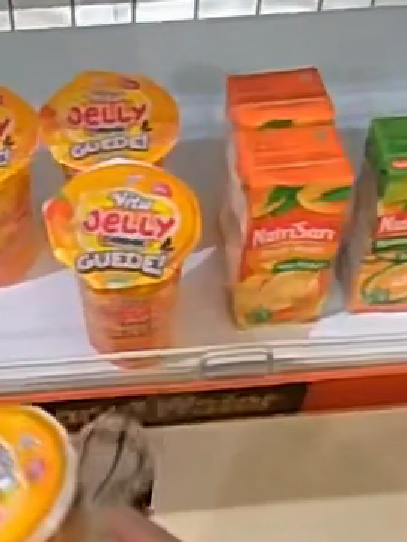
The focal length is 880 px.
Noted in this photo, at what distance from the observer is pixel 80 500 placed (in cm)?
31.5

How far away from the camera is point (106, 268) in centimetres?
39.4

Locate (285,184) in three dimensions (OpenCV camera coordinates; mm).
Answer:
(38, -41, 418)

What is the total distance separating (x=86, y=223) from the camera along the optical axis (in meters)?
0.41

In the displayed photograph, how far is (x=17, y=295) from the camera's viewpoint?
553 millimetres

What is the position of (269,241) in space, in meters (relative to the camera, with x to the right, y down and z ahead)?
(0.032, -0.016, 0.450)

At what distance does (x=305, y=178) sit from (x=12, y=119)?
152 millimetres

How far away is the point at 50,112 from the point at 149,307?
11.4cm

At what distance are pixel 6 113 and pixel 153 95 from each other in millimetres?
78

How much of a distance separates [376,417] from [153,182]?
0.50m

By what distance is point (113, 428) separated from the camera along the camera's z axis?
14.80 inches

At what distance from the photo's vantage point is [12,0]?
2.142ft

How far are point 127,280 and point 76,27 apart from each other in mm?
354

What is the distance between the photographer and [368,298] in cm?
50.2

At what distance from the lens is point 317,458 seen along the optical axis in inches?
33.60

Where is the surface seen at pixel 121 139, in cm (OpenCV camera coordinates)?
(-4.2, -6.7, 44.1)

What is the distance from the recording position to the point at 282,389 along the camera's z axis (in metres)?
0.49

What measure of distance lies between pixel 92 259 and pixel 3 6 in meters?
0.35
